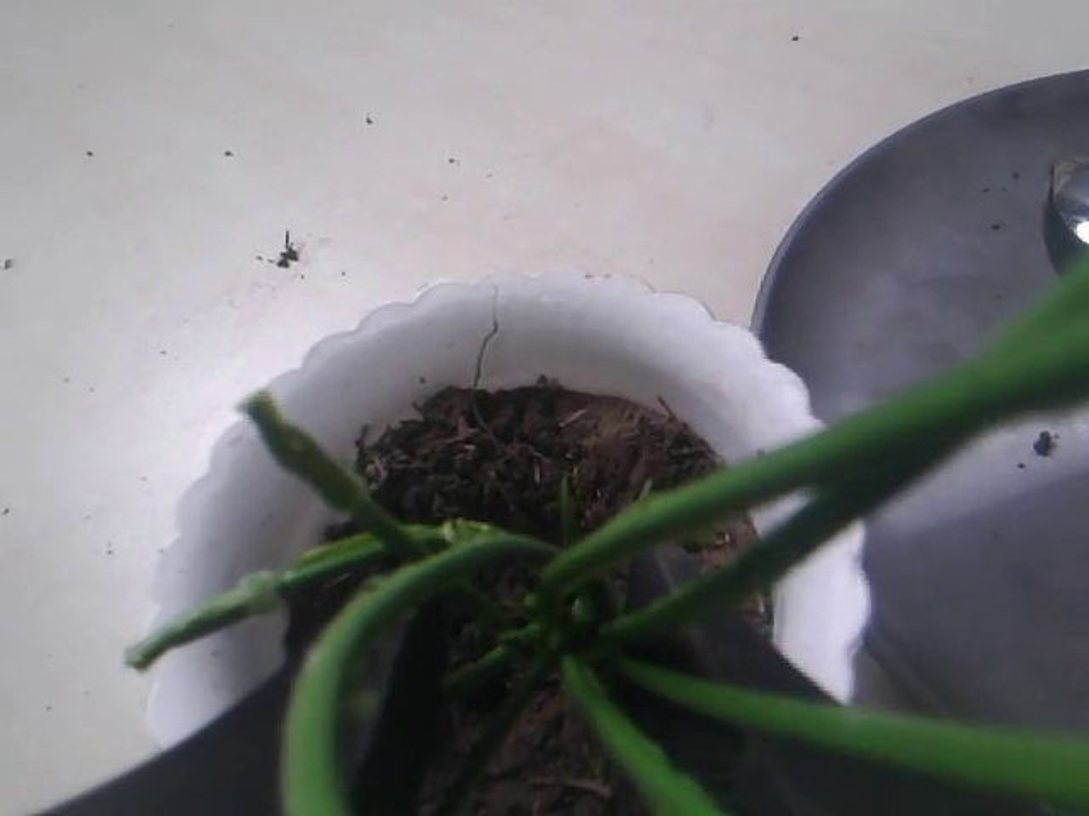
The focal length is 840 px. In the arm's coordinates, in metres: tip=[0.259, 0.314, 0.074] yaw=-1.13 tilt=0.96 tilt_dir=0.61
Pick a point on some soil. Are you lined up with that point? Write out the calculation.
Soil: pixel (482, 458)
Where the gripper would land if lowered straight down: (619, 729)
Gap right in the image ≈ -0.016 m
Gap up in the image ≈ 0.035 m
Image right, in the arm's axes = (cos(yaw), sin(yaw)) = (cos(-1.13), sin(-1.13)) = (0.427, -0.904)
Image up, in the arm's axes = (-sin(yaw), cos(yaw)) = (0.904, 0.427)
Move = gap right × image right + gap up × image up = -0.016 × (0.427, -0.904) + 0.035 × (0.904, 0.427) = (0.025, 0.029) m
Goal = tip + move = (0.259, 0.314) + (0.025, 0.029) = (0.284, 0.343) m
Length of the move = √(0.025² + 0.029²) = 0.038 m
Lined up (within 0.02 m)? 0.038 ≥ 0.02, so no
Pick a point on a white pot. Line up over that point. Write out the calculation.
White pot: pixel (603, 335)
Where the gripper would land if lowered straight down: (619, 729)
Gap right in the image ≈ 0.010 m
Gap up in the image ≈ 0.053 m
Image right, in the arm's axes = (cos(yaw), sin(yaw)) = (cos(-1.13), sin(-1.13)) = (0.427, -0.904)
Image up, in the arm's axes = (-sin(yaw), cos(yaw)) = (0.904, 0.427)
Move = gap right × image right + gap up × image up = 0.010 × (0.427, -0.904) + 0.053 × (0.904, 0.427) = (0.052, 0.014) m
Goal = tip + move = (0.259, 0.314) + (0.052, 0.014) = (0.311, 0.328) m
Length of the move = √(0.052² + 0.014²) = 0.054 m
Already lined up (within 0.02 m)? 0.054 ≥ 0.02, so no
